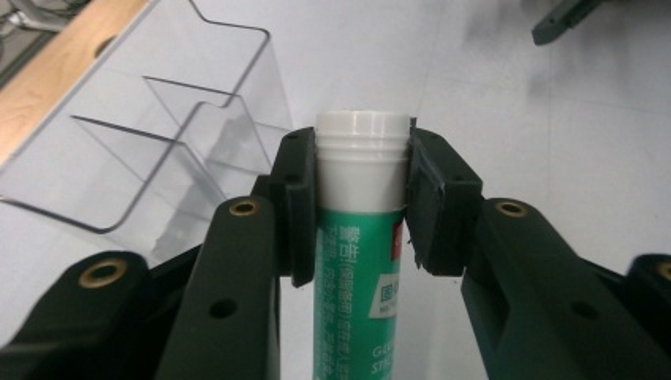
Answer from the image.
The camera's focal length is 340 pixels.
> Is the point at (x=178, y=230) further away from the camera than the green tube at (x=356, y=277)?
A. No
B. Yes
B.
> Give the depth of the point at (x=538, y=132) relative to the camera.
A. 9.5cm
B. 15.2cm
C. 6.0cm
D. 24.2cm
D.
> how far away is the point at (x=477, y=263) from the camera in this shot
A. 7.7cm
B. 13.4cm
A.
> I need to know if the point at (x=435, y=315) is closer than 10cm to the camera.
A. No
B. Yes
A.
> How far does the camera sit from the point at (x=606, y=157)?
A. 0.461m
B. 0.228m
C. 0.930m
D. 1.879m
B.
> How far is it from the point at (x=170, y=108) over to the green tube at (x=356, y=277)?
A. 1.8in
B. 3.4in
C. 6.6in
C.
